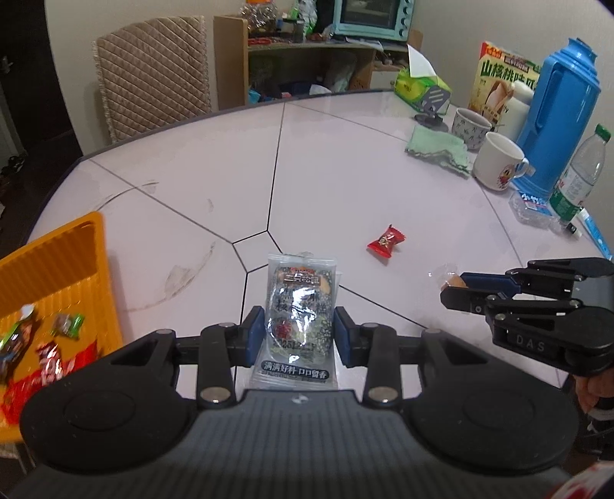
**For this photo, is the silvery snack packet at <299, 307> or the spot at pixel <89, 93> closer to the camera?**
The silvery snack packet at <299, 307>.

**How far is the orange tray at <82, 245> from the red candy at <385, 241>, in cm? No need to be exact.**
Straight line: 34 cm.

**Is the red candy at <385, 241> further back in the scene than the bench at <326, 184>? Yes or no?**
No

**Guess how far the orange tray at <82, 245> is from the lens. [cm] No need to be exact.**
Close to 25 cm.

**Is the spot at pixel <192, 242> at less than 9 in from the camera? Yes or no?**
No

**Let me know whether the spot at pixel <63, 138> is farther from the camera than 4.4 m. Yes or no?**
No

